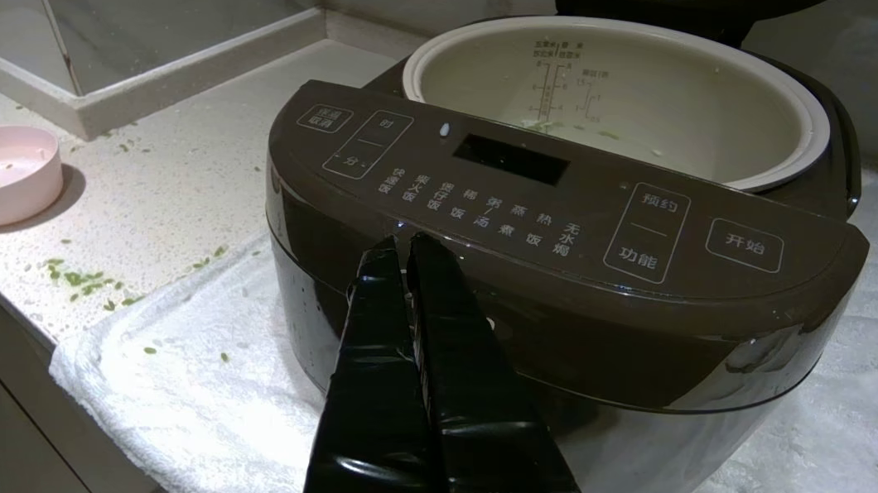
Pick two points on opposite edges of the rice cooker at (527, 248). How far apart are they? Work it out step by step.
Physical size ≈ 21.1 cm
Opposite edges: (274, 248), (867, 248)
Size in the image = 867 - 274 = 593 px
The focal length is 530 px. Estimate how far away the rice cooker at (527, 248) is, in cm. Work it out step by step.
Depth = focal length * physical size / size in the image = 530 * 21.1 / 593 = 18.9 cm
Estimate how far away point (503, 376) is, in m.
0.09
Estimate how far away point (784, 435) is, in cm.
33.5
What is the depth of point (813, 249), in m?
0.17
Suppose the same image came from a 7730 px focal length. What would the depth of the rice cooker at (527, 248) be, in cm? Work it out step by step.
Depth = focal length * physical size / size in the image = 7730 * 21.1 / 593 = 275.0 cm
